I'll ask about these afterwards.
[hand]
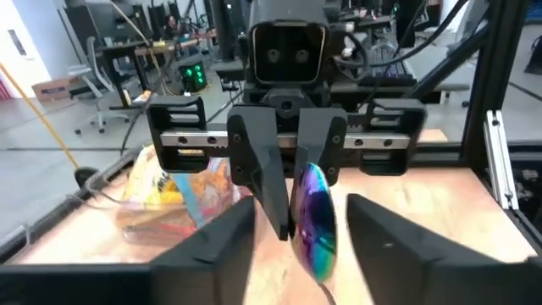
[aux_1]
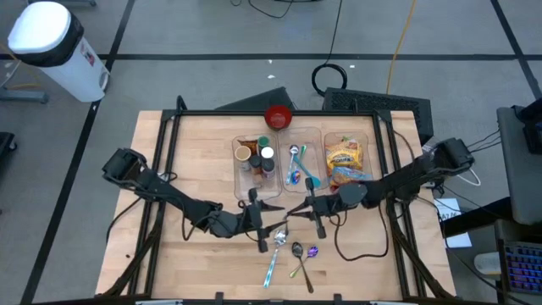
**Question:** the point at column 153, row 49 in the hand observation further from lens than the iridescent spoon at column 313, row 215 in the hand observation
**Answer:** Yes.

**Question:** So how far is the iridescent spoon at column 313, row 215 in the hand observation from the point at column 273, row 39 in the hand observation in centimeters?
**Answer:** 12.1 cm.

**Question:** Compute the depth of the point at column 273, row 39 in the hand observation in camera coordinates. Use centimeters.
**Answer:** 17.1 cm.

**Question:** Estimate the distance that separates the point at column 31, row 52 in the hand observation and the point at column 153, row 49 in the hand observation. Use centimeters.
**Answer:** 209.1 cm.

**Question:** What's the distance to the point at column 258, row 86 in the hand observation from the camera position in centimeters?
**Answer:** 19.4 cm.

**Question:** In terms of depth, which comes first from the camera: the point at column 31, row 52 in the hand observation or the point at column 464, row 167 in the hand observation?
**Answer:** The point at column 464, row 167 in the hand observation.

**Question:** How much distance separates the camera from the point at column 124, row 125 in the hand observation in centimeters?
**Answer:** 386.9 cm.

